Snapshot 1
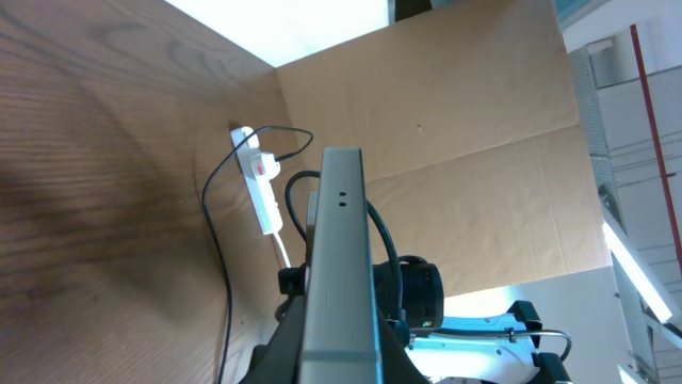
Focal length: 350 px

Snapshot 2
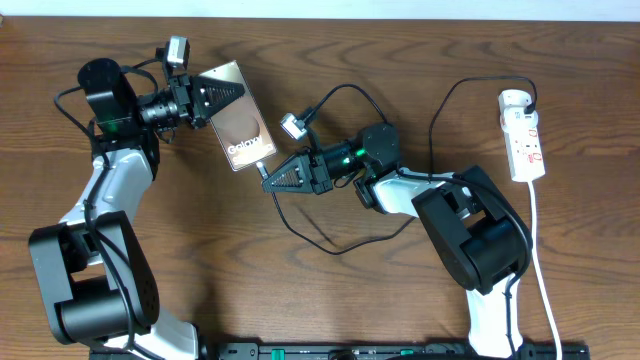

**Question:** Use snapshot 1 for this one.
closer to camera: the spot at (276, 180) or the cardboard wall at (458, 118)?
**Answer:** spot at (276, 180)

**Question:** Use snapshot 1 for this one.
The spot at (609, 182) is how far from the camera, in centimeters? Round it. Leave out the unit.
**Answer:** 303

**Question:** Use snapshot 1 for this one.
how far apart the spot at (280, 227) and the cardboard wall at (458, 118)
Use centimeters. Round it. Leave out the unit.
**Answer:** 60

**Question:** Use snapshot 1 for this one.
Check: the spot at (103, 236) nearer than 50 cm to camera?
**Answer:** yes

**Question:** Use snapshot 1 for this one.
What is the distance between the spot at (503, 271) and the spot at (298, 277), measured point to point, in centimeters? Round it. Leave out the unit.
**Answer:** 85

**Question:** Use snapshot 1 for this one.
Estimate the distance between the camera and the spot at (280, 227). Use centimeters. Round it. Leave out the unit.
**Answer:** 69

